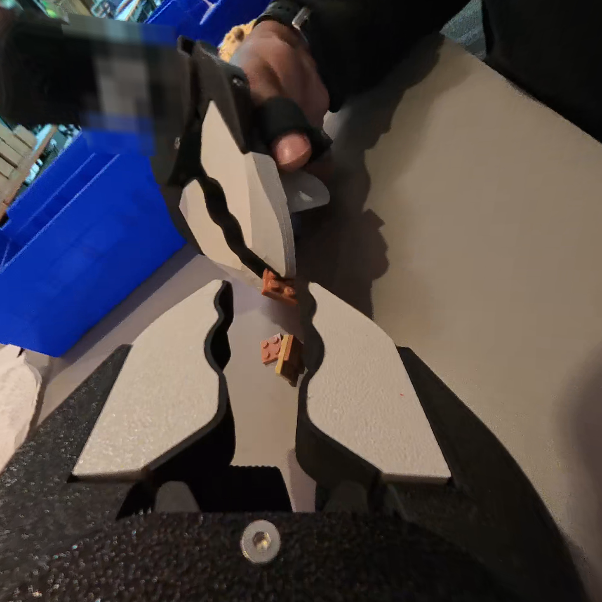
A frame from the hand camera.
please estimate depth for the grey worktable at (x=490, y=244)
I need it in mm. 187 mm
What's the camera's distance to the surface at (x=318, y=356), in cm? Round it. 9 cm
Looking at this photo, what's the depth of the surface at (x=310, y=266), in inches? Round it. 9 in
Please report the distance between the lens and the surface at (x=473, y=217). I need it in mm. 199 mm
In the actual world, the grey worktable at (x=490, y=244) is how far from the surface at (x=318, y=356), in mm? 140 mm
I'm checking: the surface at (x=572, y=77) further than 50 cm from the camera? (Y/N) N
